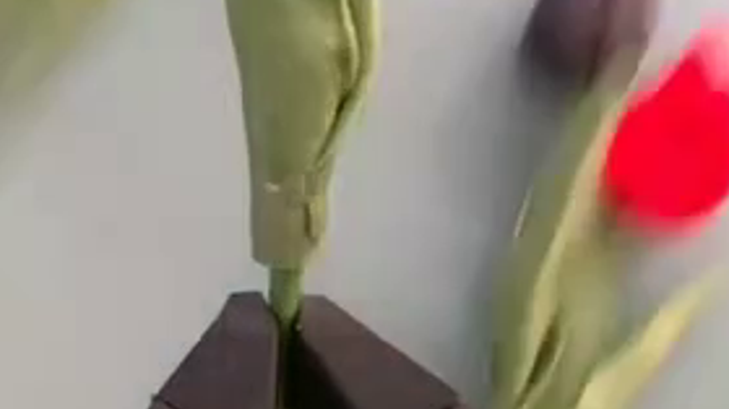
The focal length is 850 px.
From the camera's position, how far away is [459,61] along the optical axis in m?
0.28

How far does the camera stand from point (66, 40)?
273 mm

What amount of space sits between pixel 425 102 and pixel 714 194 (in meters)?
0.08

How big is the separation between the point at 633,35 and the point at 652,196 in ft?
0.15

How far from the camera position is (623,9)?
25.1 cm

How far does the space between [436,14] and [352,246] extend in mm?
80

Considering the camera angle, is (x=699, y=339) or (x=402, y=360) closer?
(x=402, y=360)

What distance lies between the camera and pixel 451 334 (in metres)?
0.26

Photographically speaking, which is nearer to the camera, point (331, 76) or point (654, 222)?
point (331, 76)

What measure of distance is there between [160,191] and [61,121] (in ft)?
0.14

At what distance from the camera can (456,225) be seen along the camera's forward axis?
0.868 ft

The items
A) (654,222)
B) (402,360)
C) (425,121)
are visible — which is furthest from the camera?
(425,121)

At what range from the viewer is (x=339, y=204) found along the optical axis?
0.27 meters

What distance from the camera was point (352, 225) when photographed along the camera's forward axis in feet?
0.86

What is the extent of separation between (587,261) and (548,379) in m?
0.04

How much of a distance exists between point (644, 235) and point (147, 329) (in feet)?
0.49

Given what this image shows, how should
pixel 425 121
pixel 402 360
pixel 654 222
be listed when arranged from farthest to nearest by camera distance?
pixel 425 121 → pixel 654 222 → pixel 402 360

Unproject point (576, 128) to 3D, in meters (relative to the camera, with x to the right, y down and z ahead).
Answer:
(0.059, -0.022, 0.256)

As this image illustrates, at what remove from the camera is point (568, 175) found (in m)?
0.25

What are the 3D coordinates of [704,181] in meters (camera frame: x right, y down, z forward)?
(0.086, -0.006, 0.235)

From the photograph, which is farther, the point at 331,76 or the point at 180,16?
the point at 180,16

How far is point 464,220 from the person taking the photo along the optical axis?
0.868 ft

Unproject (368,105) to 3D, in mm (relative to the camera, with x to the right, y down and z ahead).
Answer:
(0, -31, 272)
